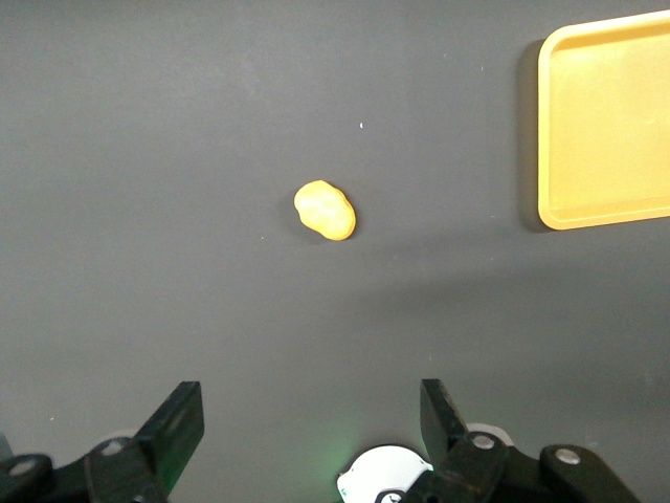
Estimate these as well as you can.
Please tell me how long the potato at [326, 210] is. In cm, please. I'd put the potato at [326, 210] at 9.4cm.
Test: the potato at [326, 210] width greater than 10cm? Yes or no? No
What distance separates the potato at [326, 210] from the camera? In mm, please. Somewhere near 553mm.
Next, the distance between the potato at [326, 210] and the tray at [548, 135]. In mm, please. Best guess: 317mm.
